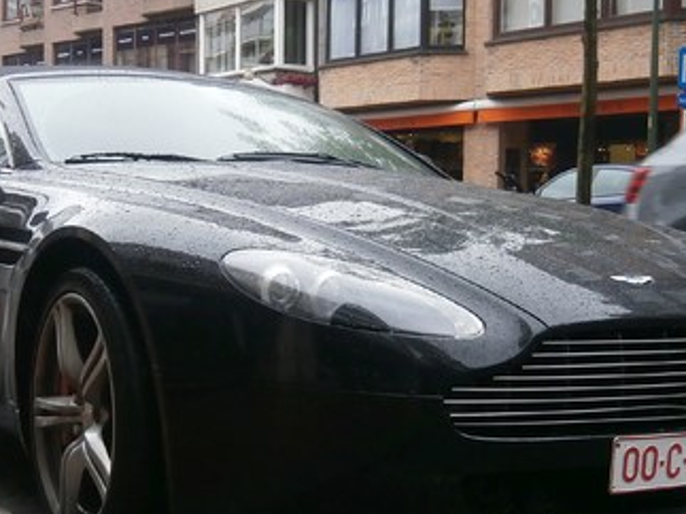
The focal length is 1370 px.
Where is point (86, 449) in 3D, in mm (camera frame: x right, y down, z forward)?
(-687, 514, 3646)

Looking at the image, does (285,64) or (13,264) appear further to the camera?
(285,64)

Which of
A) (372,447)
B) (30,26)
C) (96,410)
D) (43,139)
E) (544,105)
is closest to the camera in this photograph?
(372,447)

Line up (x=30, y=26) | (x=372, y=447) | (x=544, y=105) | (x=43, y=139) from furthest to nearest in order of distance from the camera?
(x=30, y=26)
(x=544, y=105)
(x=43, y=139)
(x=372, y=447)

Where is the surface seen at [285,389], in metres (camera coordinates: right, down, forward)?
(-0.13, 0.30, 3.11)

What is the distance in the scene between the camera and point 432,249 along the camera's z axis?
3416mm

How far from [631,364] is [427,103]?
2751 cm

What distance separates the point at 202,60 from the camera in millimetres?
38307

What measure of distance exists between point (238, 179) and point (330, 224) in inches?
23.9

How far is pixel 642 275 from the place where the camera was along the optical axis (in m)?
3.50

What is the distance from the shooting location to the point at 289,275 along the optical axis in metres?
3.18

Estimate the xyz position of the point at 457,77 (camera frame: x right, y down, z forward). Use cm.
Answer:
(246, -386, 2976)

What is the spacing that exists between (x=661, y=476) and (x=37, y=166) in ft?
7.26

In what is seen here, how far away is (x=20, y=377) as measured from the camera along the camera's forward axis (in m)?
4.02

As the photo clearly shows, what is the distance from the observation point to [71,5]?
46.7 m

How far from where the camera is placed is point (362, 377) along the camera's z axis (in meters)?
3.05

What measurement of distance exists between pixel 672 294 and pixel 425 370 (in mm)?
769

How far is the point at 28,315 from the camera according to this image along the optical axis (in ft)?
13.0

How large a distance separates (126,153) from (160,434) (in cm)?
136

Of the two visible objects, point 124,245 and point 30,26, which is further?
point 30,26

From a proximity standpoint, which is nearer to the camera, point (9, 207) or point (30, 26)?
point (9, 207)

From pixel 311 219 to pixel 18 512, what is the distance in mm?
1500

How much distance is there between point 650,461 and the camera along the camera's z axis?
3243 millimetres
